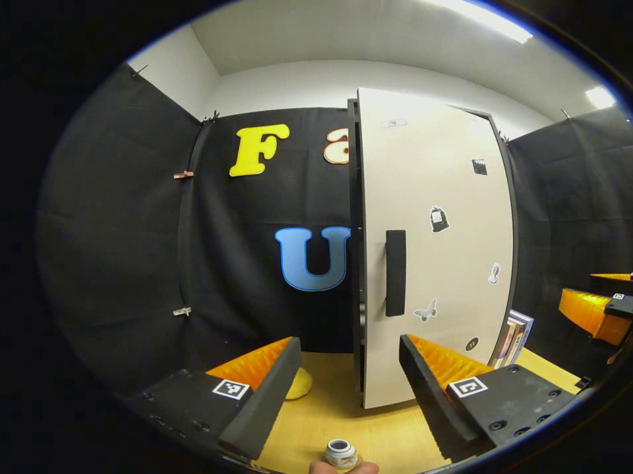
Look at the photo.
Query: What is the distance between the camera and point (330, 172)?
Result: ~0.881 m
Query: Camera-to-point (350, 379) range?
Result: ~0.592 m
Query: distance camera point (197, 235)
Result: ~0.878 m
